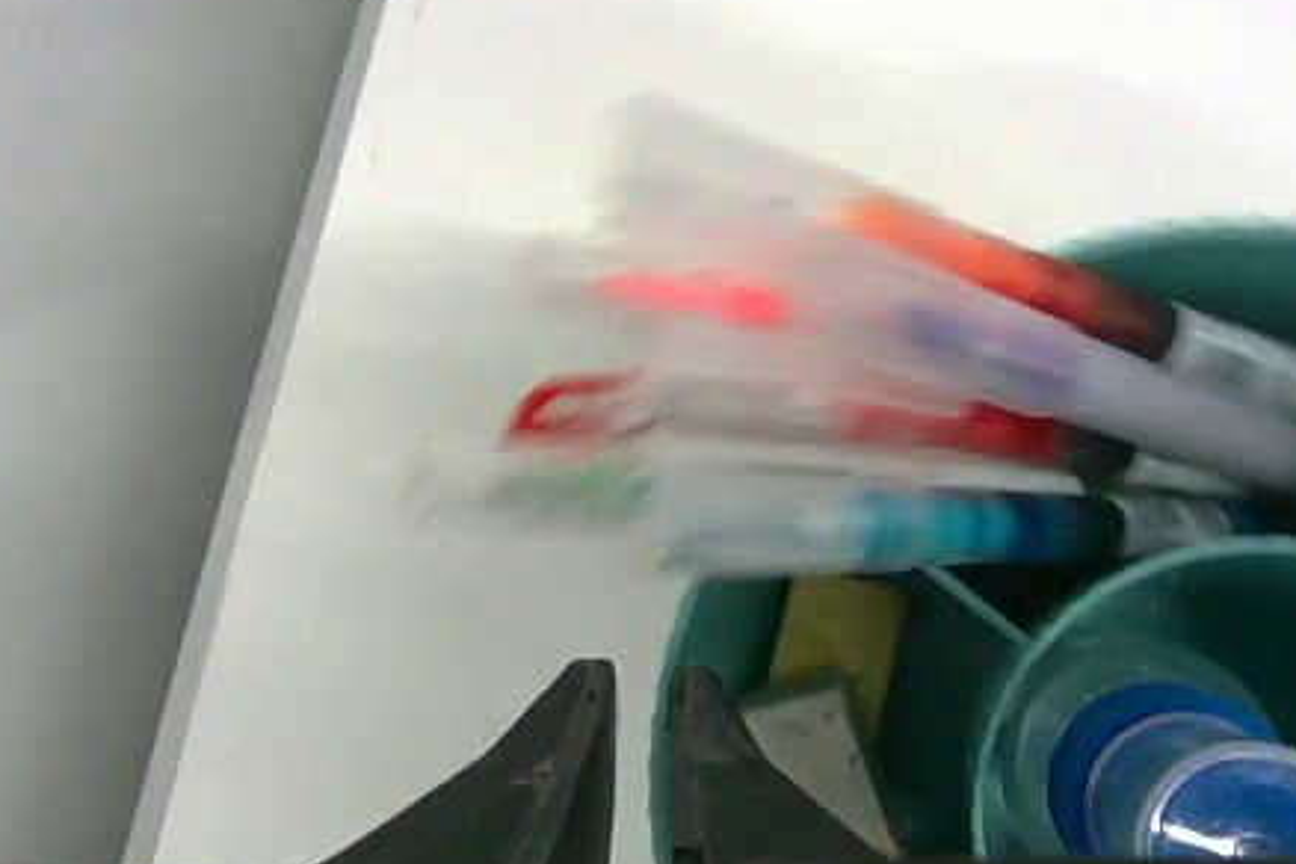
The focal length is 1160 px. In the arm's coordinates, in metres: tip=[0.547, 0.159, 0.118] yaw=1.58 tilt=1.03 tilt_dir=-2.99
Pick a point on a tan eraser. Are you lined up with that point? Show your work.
Tan eraser: pixel (829, 664)
Going straight down, the gripper lands at: (769, 697)
Offset right in the image ≈ 0.019 m
Offset up in the image ≈ 0.005 m
Image right, in the arm's axes = (cos(yaw), sin(yaw)) = (cos(1.58), sin(1.58)) = (-0.009, 1.000)
Image up, in the arm's axes = (-sin(yaw), cos(yaw)) = (-1.000, -0.009)
Move = offset right * image right + offset up * image up = 0.019 * (-0.009, 1.000) + 0.005 * (-1.000, -0.009) = (-0.005, 0.019) m
Goal = tip + move = (0.547, 0.159) + (-0.005, 0.019) = (0.542, 0.178) m
Length of the move = sqrt((-0.005)^2 + 0.019^2) = 0.01965 m
Lined up (within 0.02 m)? 0.01965 < 0.02, so yes
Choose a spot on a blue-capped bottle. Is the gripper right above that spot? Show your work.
Blue-capped bottle: pixel (1199, 791)
Going straight down, the gripper lands at: (769, 697)
Offset right in the image ≈ 0.065 m
Offset up in the image ≈ -0.012 m
Image right, in the arm's axes = (cos(yaw), sin(yaw)) = (cos(1.58), sin(1.58)) = (-0.009, 1.000)
Image up, in the arm's axes = (-sin(yaw), cos(yaw)) = (-1.000, -0.009)
Move = offset right * image right + offset up * image up = 0.065 * (-0.009, 1.000) + (-0.012) * (-1.000, -0.009) = (0.011, 0.065) m
Goal = tip + move = (0.547, 0.159) + (0.011, 0.065) = (0.558, 0.224) m
Length of the move = sqrt(0.011^2 + 0.065^2) = 0.066 m
Lined up (within 0.02 m)? 0.066 >= 0.02, so no
